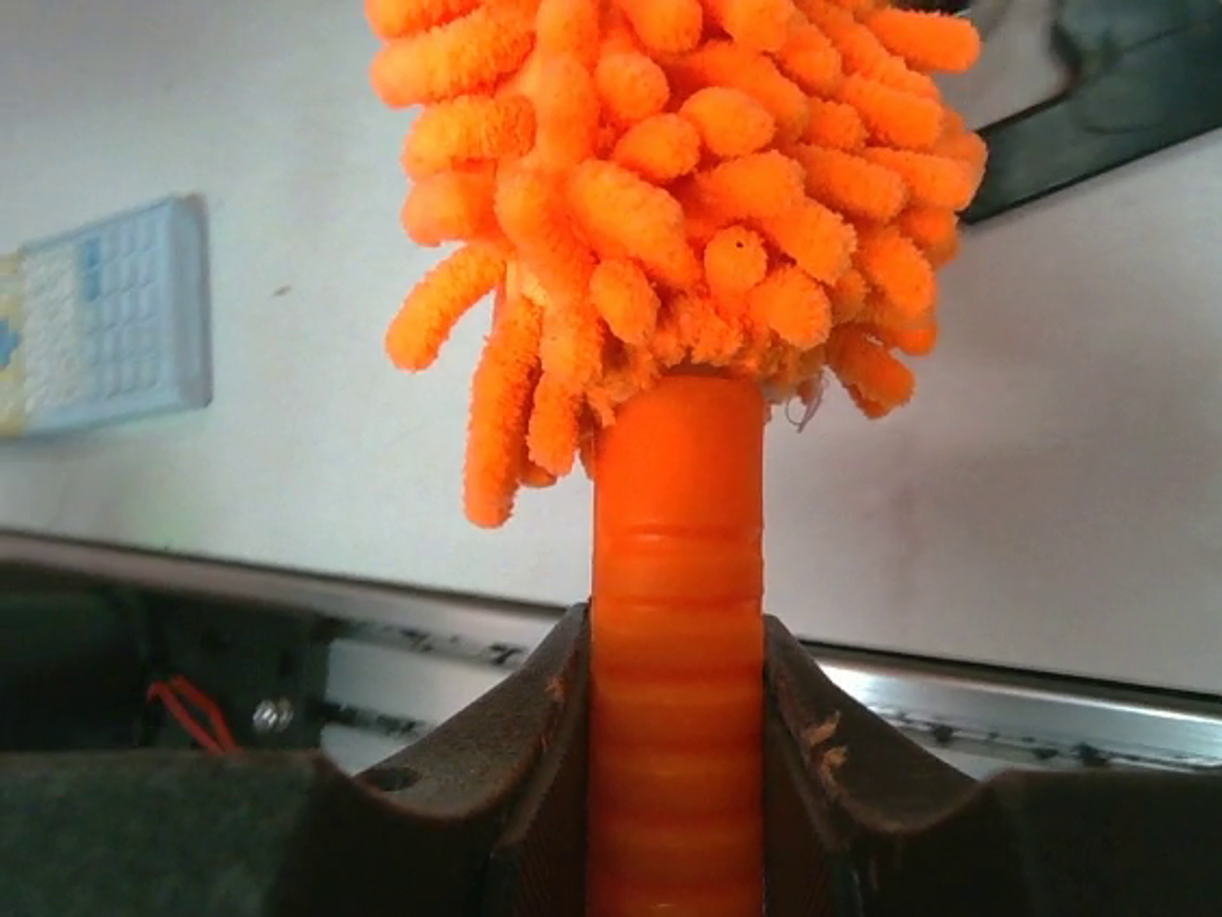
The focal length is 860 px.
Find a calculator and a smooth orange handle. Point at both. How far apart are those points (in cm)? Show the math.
Calculator: pixel (102, 302), depth ≈ 32.9 cm
Smooth orange handle: pixel (677, 829), depth ≈ 10.8 cm
Offset across the image ≈ 25.9 cm
Depth offset = 32.9 - 10.8 = 22.1 cm
Straight-line distance = √(offset across the image² + depth offset²) = √(25.9² + 22.1²) = 34.0 cm
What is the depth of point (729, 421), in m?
0.114
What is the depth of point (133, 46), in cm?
35.0
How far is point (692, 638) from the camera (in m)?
0.111
